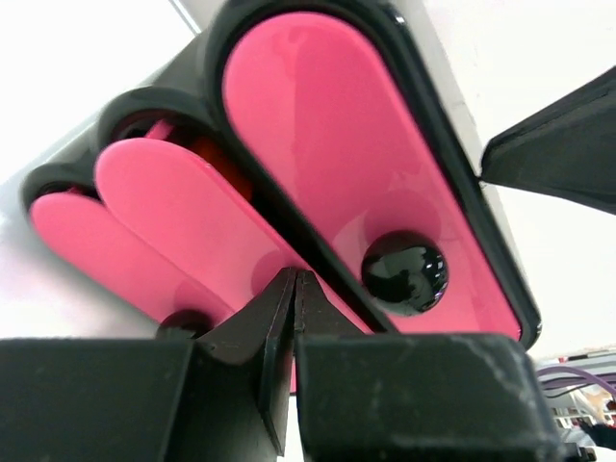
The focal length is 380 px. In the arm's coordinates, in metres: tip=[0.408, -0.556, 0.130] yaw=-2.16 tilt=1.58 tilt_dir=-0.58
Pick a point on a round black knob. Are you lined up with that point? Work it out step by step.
Round black knob: at (402, 267)
Going straight down, the gripper lands at: (294, 278)
Offset right in the image ≈ 0.006 m
Offset up in the image ≈ -0.009 m, ignoring height (the point only appears above the landing spot because of the viewpoint)
Image right, in the arm's axes = (cos(yaw), sin(yaw)) = (cos(-2.16), sin(-2.16)) = (-0.556, -0.831)
Image up, in the arm's axes = (-sin(yaw), cos(yaw)) = (0.831, -0.556)
Move = offset right × image right + offset up × image up = 0.006 × (-0.556, -0.831) + (-0.009) × (0.831, -0.556) = (-0.011, 0.000) m
Target = tip + move = (0.408, -0.556) + (-0.011, 0.000) = (0.397, -0.556) m
Length of the move = √((-0.011)² + 0.000²) = 0.011 m
Lined up (within 0.02 m)? 0.011 < 0.02, so yes
